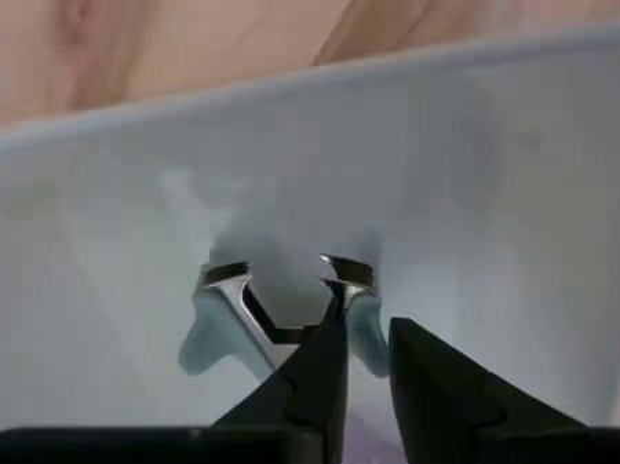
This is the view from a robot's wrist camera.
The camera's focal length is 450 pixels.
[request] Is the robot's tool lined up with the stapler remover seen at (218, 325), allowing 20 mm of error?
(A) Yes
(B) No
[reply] (B) No
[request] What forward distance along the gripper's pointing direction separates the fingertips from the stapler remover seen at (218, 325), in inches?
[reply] 0.7 in
